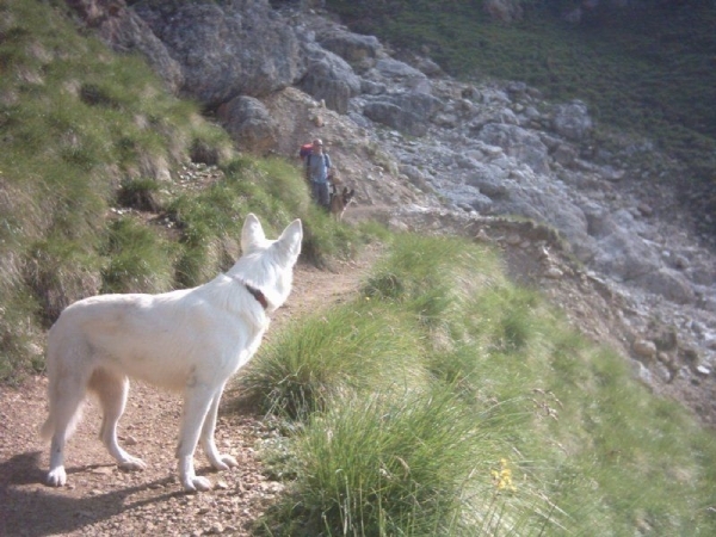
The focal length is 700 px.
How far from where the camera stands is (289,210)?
1199 centimetres

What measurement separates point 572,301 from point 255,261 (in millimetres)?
12395

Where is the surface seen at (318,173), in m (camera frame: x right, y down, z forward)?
(-0.82, -1.95, 14.41)

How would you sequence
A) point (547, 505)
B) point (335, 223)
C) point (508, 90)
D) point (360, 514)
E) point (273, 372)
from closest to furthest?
point (360, 514)
point (547, 505)
point (273, 372)
point (335, 223)
point (508, 90)

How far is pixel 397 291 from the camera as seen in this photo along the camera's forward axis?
8984 millimetres

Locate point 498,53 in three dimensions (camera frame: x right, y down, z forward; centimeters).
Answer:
(659, -1012, 3297)

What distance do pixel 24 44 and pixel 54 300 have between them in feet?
18.4

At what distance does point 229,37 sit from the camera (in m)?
17.0

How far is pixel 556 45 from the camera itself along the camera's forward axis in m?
34.8

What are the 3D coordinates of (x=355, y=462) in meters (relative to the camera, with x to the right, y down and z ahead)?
(-0.02, 1.06, 3.83)

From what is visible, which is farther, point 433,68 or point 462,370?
point 433,68

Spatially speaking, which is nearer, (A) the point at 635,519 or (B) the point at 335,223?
(A) the point at 635,519

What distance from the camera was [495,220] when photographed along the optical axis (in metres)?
17.0

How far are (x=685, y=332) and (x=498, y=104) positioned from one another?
12906 millimetres

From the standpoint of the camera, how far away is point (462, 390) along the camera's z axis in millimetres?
6082

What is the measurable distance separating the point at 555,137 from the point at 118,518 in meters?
25.7

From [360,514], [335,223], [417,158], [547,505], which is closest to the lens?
[360,514]

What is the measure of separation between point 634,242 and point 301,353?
60.7ft

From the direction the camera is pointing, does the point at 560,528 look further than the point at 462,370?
No

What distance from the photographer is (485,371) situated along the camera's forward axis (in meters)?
7.37

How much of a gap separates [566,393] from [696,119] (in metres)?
24.0

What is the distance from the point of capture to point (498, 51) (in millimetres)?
33062

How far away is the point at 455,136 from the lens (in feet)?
80.6
